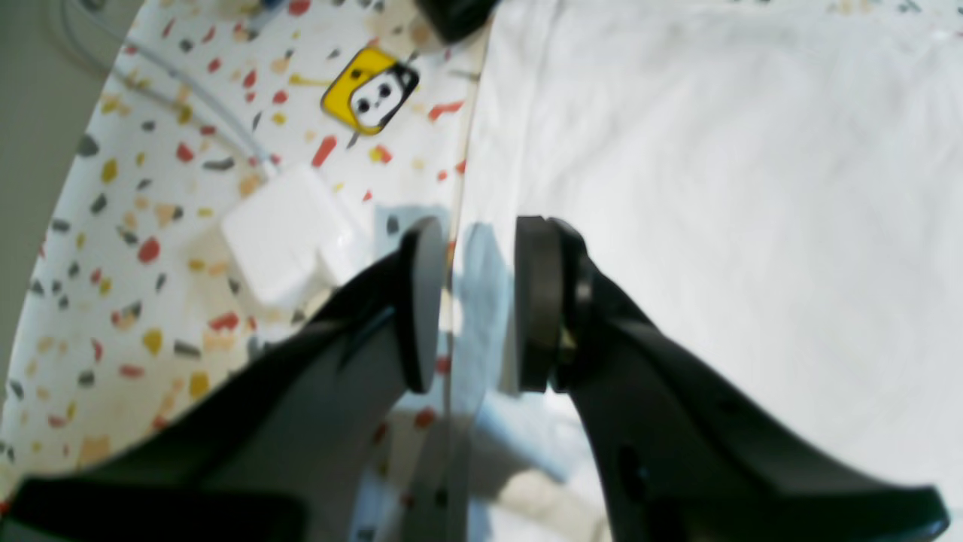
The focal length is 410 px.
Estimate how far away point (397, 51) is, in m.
0.237
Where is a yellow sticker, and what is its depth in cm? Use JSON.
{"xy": [370, 90], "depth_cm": 23.4}
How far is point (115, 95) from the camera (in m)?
0.256
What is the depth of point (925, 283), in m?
0.181
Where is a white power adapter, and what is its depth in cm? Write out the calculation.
Position in the image: (290, 233)
Opposite edges: (244, 278), (344, 204)
Size in pixels = √((344 − 244)² + (278 − 204)²) = 124 px
Actual size ≈ 5.6 cm
Distance = focal length × actual size / size in pixels = 410 × 5.6 / 124 = 18.5 cm
